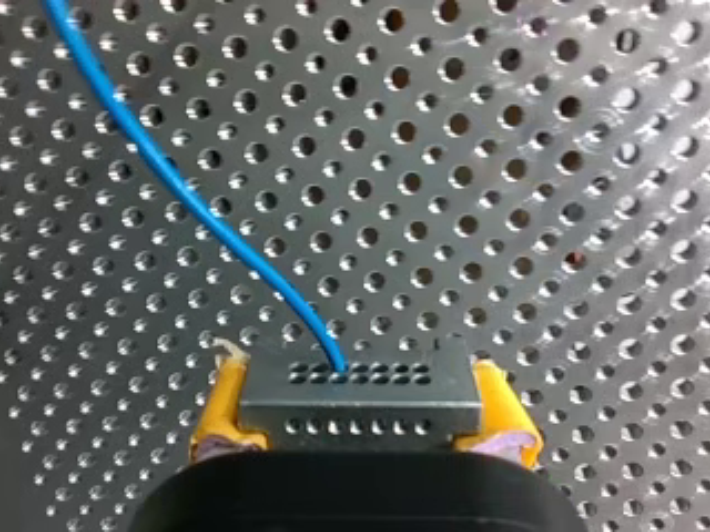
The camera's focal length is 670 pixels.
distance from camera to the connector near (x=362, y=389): 4 in.
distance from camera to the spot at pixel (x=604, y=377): 11 in.
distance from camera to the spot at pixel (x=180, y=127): 11 in.
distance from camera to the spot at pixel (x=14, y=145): 11 in.
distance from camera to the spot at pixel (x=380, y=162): 10 in.
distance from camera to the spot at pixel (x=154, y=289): 12 in.
